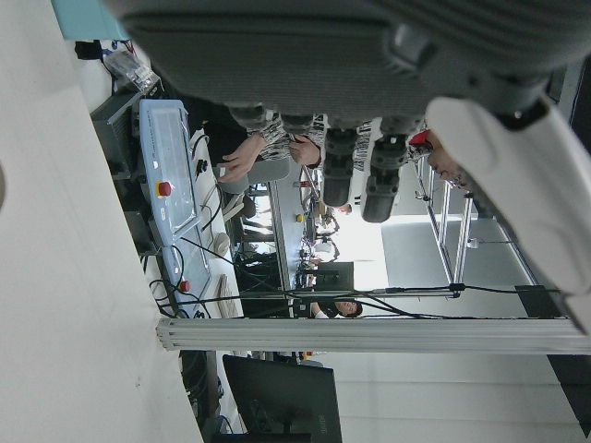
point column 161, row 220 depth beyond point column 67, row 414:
25.6 centimetres
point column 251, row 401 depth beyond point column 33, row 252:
75.6 centimetres
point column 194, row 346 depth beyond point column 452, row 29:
80.1 centimetres
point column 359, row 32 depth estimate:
7.2 centimetres
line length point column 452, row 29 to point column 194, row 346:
88.1 centimetres
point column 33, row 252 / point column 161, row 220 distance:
31.9 centimetres
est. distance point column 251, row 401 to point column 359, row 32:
136.6 centimetres
